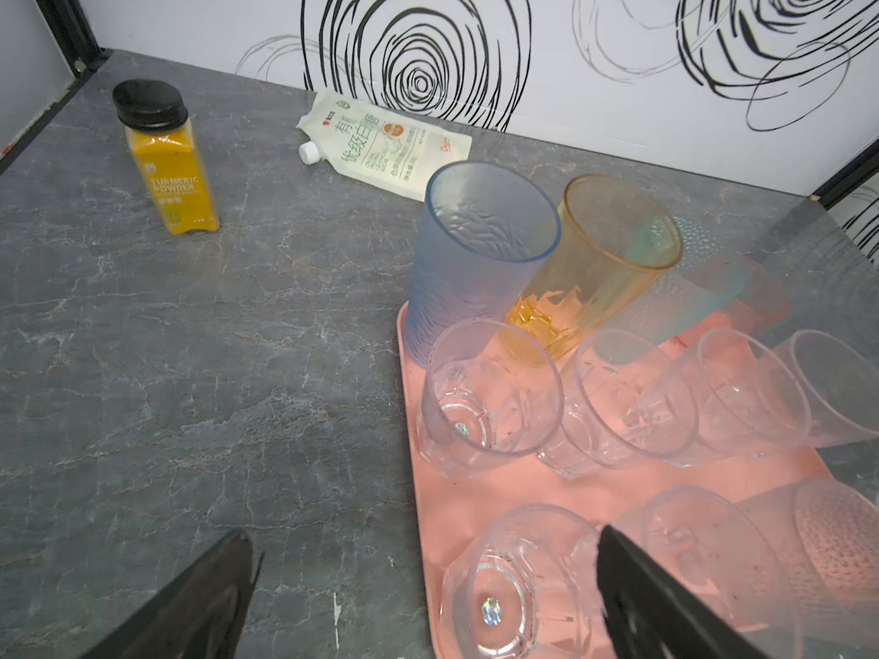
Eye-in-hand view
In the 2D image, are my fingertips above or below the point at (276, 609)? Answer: Above.
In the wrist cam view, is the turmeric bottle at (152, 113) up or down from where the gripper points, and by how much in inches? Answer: 4.0 inches up.
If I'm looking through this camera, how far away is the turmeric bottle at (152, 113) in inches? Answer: Approximately 10.0 inches.
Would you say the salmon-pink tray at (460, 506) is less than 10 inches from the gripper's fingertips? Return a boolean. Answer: True
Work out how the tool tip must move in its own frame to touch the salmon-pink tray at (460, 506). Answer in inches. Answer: 1.0 inches right, 5.2 inches down and 4.8 inches forward.
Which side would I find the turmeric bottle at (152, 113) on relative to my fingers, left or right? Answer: Left.
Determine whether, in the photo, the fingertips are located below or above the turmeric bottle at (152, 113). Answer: Below.
